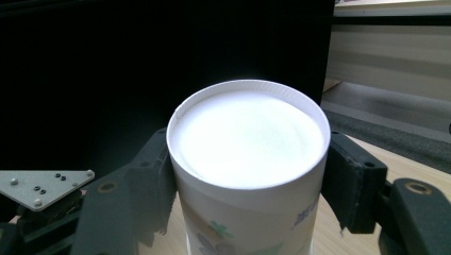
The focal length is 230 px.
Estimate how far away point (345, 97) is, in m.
1.98
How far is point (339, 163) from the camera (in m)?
0.08
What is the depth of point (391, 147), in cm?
142.7
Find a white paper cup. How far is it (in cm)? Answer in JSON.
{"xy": [248, 134], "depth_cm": 8.3}
